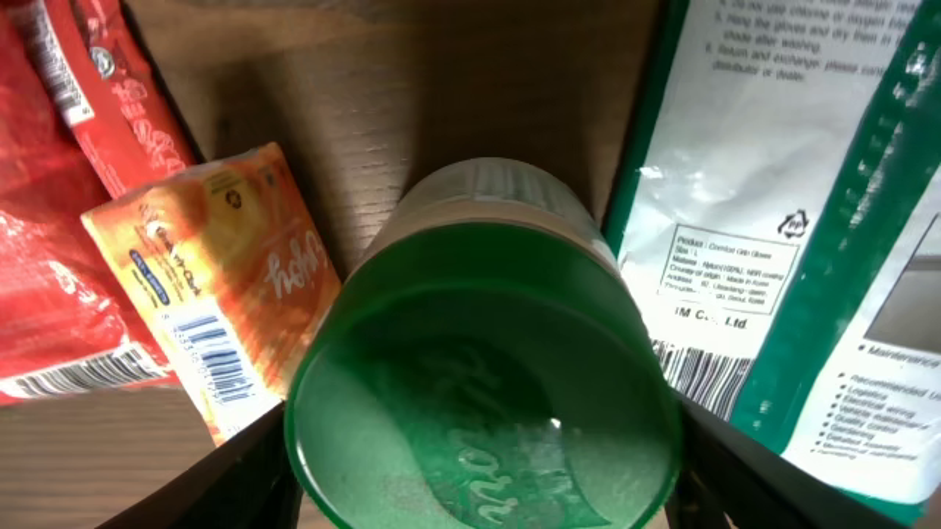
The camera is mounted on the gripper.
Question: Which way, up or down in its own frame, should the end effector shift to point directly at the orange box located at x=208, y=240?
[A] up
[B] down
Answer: [A]

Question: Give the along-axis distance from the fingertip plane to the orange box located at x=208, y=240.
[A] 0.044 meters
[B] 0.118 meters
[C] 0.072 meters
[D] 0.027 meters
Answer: [D]

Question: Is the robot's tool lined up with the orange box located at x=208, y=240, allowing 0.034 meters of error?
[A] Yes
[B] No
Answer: [B]

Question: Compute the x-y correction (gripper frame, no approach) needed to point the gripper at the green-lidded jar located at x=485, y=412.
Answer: Right 0.003 meters and up 0.019 meters.

